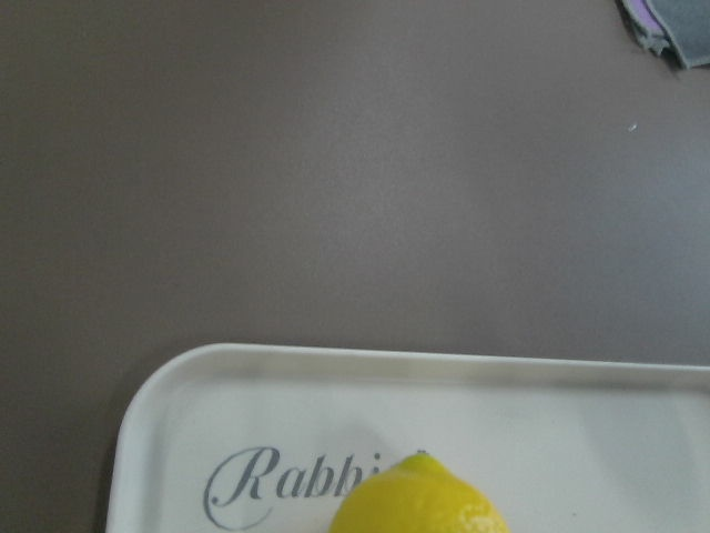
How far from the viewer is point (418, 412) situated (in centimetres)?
21.8

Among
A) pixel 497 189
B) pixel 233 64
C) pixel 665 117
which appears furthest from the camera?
pixel 665 117

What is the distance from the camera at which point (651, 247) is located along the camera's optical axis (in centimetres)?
29.9

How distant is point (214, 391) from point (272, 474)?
0.125 ft

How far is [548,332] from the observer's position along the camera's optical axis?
25.5 cm

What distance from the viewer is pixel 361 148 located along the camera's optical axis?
264 mm

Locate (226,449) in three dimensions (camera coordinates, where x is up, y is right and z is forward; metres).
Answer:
(-0.067, -0.048, 0.192)

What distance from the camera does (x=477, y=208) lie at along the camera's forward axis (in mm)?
271

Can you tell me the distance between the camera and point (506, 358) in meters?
0.23

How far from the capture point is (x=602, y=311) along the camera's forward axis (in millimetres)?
270

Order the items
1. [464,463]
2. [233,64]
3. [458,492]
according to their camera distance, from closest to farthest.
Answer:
1. [458,492]
2. [464,463]
3. [233,64]

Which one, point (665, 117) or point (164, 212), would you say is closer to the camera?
point (164, 212)

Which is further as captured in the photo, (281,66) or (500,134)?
(500,134)

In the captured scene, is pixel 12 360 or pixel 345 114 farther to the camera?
pixel 345 114

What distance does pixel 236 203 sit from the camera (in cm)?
23.2

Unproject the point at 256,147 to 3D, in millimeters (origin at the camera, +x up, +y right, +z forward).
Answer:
(58, -47, 246)

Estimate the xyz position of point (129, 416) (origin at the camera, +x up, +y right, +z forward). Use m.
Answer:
(-0.050, -0.076, 0.174)

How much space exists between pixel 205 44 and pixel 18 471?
20.4cm

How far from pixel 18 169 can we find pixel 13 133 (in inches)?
0.68

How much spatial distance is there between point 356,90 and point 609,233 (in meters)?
0.16

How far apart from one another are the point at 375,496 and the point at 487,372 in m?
0.09

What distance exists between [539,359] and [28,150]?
23.8 cm

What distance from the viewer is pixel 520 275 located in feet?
0.86
